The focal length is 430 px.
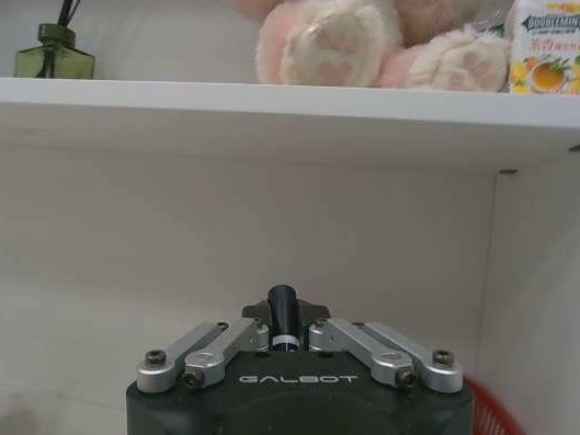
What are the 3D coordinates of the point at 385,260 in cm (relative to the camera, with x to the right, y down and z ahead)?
(9.5, 4.3, 44.1)

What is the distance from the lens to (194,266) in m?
0.466

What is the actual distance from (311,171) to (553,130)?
25.0 cm

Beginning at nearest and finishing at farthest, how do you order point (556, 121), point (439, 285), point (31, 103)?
point (556, 121), point (31, 103), point (439, 285)

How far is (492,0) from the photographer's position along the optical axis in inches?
12.97

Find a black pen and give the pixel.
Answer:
(282, 317)

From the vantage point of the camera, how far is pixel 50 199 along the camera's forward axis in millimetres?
492

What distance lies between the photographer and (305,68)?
24.7 cm

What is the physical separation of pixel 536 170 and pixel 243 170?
0.268m

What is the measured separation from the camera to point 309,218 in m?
0.450

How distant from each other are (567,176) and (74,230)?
0.480m

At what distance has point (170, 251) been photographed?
47.0 centimetres

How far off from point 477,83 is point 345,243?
8.60 inches

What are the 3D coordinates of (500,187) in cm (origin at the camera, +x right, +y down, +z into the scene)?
(19.3, -2.7, 40.7)

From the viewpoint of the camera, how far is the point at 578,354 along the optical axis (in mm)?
254

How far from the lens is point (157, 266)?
1.550 ft

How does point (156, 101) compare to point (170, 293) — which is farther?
point (170, 293)

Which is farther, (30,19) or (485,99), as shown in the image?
(30,19)
